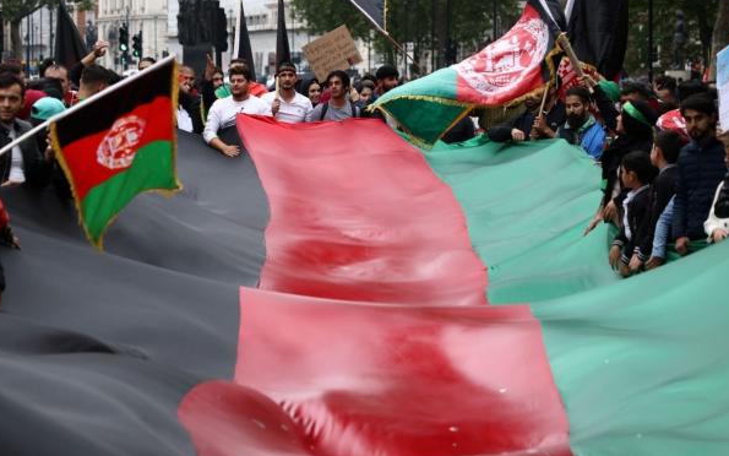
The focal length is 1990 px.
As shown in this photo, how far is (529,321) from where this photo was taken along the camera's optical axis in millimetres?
11068

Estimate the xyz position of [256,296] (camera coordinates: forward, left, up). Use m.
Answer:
(11.72, 0.63, -0.40)

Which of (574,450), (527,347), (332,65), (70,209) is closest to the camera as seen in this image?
(574,450)

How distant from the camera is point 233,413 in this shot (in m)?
8.46

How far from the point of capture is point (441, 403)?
371 inches

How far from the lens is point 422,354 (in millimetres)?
10500

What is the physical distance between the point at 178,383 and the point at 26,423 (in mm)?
2725

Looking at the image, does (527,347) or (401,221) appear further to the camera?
(401,221)

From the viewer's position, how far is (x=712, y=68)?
36124mm

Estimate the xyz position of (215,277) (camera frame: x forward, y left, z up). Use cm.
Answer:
(1409, 106, -35)

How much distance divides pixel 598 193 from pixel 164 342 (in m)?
5.89

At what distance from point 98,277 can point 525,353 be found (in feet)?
8.03

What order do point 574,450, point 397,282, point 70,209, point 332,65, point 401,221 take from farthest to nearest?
point 332,65, point 401,221, point 397,282, point 70,209, point 574,450

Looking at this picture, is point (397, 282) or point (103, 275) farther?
point (397, 282)

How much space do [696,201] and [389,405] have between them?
3019mm

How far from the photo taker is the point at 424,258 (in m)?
15.7

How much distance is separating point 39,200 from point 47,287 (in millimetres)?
1528

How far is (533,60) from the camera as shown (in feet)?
59.4

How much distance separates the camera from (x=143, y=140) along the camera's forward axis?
33.5 feet

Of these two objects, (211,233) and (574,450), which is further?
(211,233)

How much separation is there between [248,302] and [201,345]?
1.11 metres

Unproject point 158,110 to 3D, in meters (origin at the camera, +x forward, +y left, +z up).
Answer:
(10.22, 1.06, 0.60)

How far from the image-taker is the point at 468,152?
2037cm
